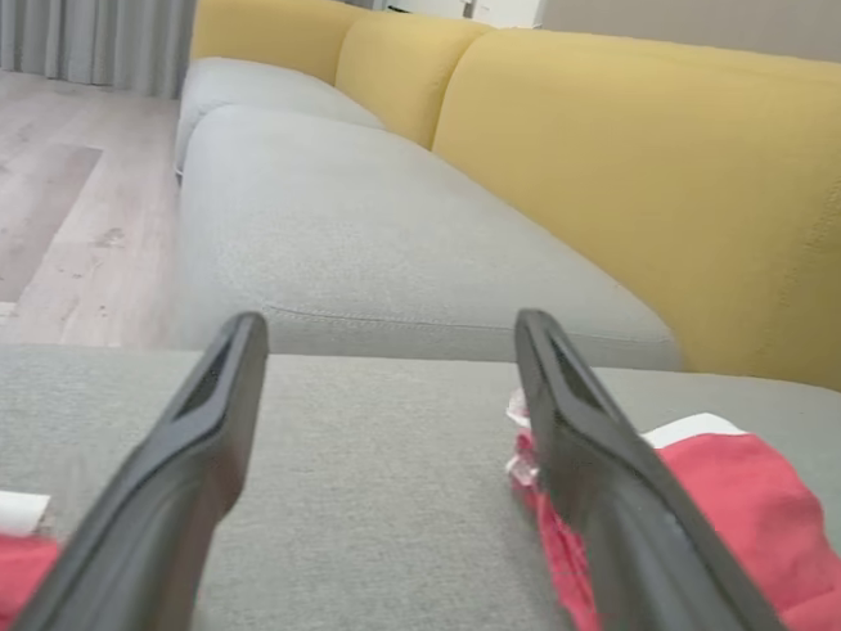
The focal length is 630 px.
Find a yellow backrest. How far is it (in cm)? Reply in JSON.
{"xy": [772, 186], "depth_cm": 71.3}
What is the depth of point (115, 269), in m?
1.304
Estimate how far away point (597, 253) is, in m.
0.969
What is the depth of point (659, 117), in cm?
89.7
